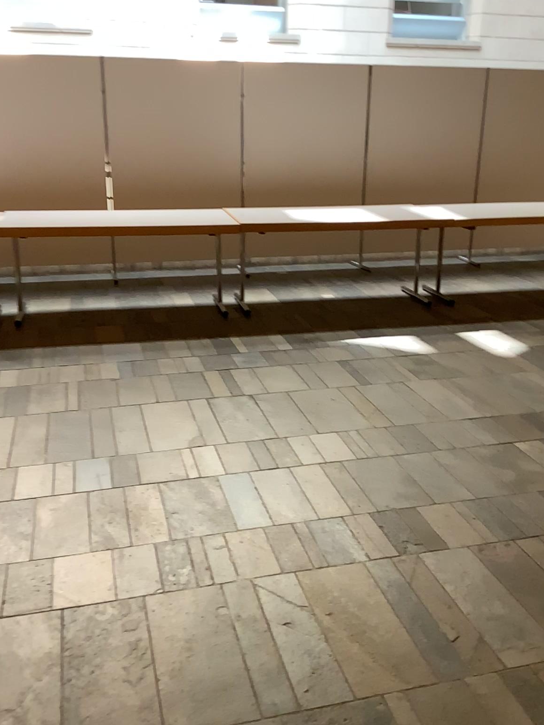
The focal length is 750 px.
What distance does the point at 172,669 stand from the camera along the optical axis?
216cm

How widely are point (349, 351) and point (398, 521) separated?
209cm

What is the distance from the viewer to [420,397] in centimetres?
414

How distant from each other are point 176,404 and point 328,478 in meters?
1.10

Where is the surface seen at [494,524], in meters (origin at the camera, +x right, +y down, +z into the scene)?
(0.86, 0.62, 2.89)

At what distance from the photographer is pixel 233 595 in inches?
97.9

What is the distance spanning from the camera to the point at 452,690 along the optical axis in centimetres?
208

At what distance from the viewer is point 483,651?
2.22 meters

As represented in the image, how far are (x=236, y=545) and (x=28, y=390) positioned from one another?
1.94 meters

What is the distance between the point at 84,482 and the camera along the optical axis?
10.5ft

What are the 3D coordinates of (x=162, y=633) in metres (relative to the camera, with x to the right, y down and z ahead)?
(-0.33, 0.82, 2.31)

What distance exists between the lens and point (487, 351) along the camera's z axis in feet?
16.1

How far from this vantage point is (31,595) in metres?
2.48

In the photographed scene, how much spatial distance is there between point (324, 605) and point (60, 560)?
3.08 ft

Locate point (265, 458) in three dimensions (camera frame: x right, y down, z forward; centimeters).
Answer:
(-3, 43, 344)

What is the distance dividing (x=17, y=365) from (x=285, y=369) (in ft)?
5.32

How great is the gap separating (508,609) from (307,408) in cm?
176

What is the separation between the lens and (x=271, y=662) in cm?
219
